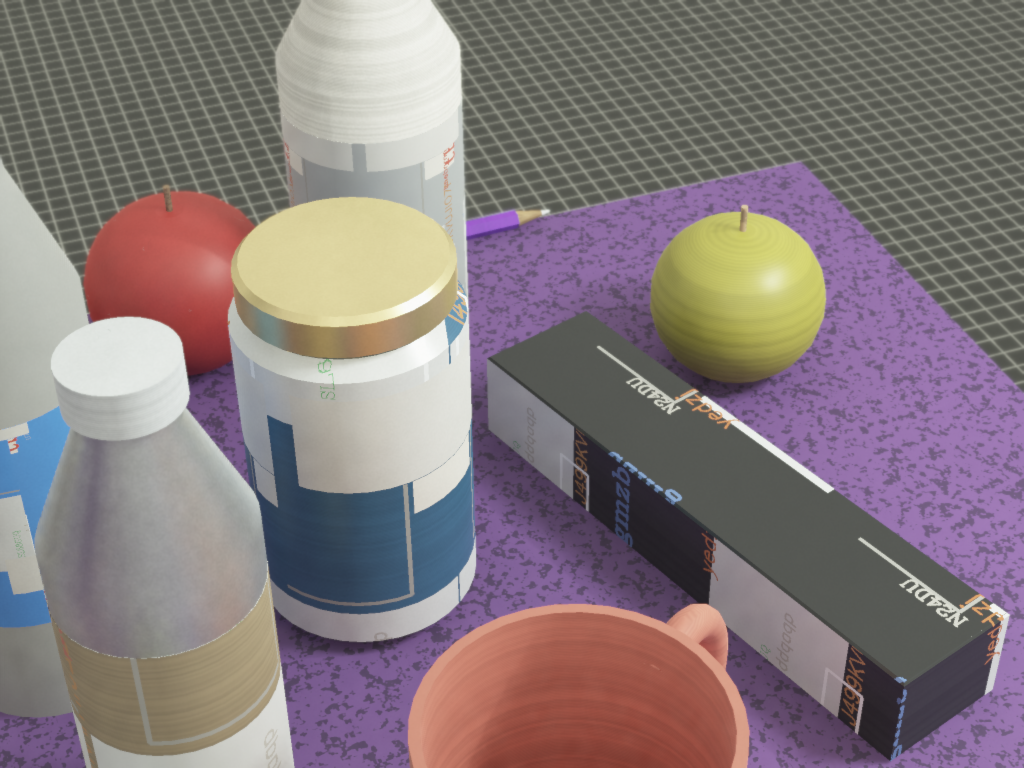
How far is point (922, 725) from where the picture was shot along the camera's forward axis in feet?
1.787

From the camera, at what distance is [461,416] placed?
548mm

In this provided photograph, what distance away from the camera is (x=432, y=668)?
1.483 ft

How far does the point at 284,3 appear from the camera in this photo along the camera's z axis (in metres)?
2.431

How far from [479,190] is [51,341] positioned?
1.585 m

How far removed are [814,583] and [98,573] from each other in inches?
9.10

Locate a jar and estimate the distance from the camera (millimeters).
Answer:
(357, 414), 519 millimeters

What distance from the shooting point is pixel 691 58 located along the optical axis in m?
2.297

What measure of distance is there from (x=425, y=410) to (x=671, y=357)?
7.68 inches

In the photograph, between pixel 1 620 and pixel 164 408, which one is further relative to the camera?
pixel 1 620

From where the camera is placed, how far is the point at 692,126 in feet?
7.099

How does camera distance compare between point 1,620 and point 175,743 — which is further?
point 1,620

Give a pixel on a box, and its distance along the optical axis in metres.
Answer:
[749, 533], 0.573 metres

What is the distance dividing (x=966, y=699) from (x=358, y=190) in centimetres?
26.7

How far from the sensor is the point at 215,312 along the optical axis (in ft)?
2.163

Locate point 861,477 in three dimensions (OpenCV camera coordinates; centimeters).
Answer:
(12.5, 3.4, 64.6)

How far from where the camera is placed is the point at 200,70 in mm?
2286

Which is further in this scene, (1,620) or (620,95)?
(620,95)

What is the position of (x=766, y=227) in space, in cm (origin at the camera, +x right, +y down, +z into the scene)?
(9.4, -5.8, 66.5)
